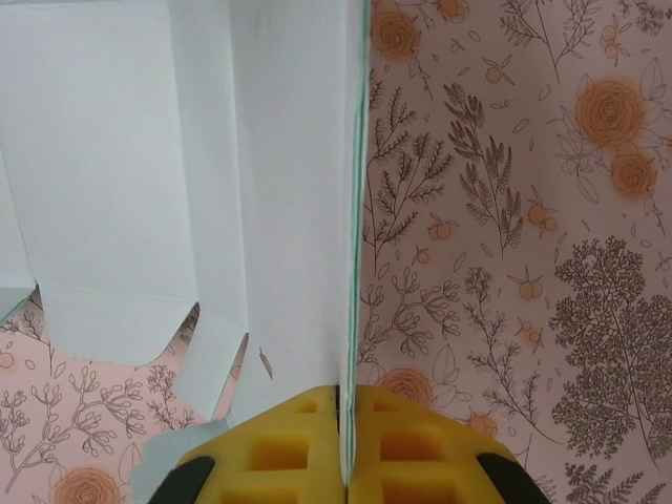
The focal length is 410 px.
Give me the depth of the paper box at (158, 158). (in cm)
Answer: 19.7 cm
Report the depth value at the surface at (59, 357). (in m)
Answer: 0.241 m
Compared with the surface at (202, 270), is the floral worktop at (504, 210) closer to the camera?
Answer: no
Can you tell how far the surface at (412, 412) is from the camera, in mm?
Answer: 76 mm
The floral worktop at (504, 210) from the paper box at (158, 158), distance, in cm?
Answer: 19.9 cm
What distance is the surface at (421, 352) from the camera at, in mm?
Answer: 255 mm
